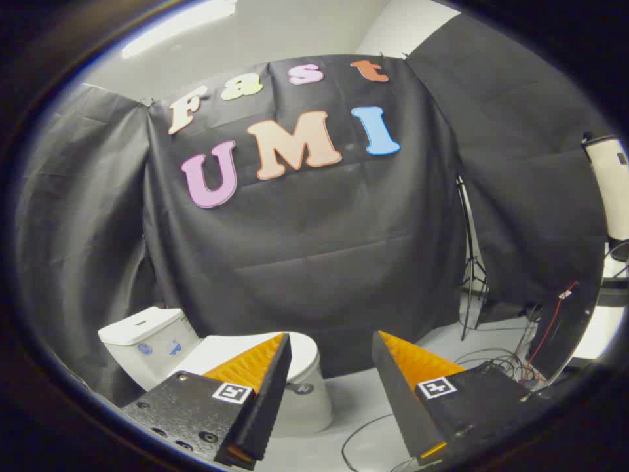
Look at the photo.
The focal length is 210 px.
- Need depth of pixel [439, 259] from the camera. [cm]
- Depth: 79.5 cm.
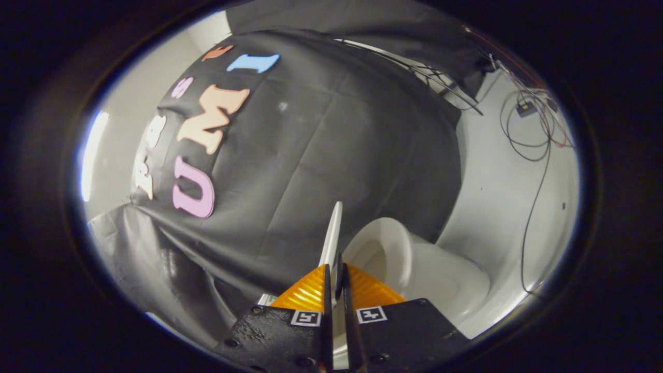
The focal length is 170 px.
- Need depth of the black cloth wall at [320, 156] from the camera. [cm]
- Depth: 50.2 cm.
